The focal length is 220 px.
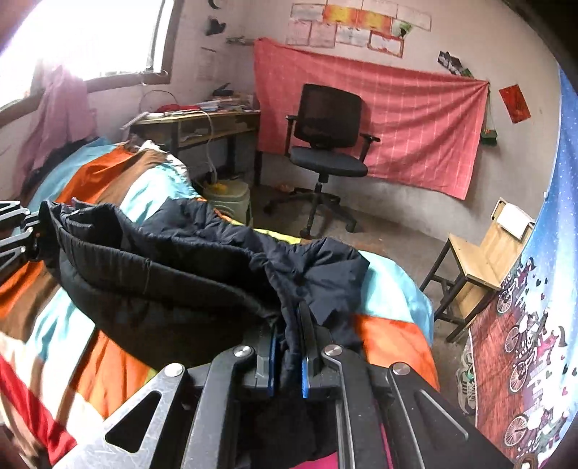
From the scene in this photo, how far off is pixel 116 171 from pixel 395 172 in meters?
1.81

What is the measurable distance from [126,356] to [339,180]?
1.86 meters

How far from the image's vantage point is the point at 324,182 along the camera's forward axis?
1407 mm

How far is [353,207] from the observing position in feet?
6.17

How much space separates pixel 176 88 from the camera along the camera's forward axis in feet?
3.31

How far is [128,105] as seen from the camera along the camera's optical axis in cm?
75.4

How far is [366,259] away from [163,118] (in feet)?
3.28

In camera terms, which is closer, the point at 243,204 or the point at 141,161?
the point at 141,161

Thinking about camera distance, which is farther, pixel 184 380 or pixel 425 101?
pixel 425 101

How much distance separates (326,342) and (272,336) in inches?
0.87

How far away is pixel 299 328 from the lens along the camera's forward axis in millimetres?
91

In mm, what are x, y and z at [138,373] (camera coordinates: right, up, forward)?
(-226, -188, 247)

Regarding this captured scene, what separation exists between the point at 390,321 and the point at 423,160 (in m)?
1.60

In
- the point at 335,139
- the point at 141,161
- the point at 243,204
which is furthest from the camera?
the point at 335,139

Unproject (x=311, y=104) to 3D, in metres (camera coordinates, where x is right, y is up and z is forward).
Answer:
(0.185, 1.029, 1.309)

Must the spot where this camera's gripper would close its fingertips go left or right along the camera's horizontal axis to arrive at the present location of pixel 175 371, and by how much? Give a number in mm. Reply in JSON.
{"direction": "left", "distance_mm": 39}

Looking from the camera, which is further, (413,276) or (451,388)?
(413,276)

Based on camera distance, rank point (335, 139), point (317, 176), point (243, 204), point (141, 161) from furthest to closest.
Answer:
point (317, 176) → point (335, 139) → point (243, 204) → point (141, 161)

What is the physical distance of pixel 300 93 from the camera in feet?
4.57

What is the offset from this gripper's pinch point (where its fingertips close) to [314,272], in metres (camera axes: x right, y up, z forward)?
(0.057, -0.006, 0.312)

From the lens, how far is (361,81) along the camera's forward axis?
3.987 ft

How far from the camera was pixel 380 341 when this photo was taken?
0.36 m

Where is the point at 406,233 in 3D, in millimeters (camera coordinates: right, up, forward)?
(1050, 155, 1715)

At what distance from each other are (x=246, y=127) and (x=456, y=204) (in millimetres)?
1845

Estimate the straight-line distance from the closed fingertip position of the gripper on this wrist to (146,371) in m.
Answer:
0.29

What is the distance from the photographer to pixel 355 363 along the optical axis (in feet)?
0.22

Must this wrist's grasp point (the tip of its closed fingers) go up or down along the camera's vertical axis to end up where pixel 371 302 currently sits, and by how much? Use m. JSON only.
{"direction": "down", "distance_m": 0.073}
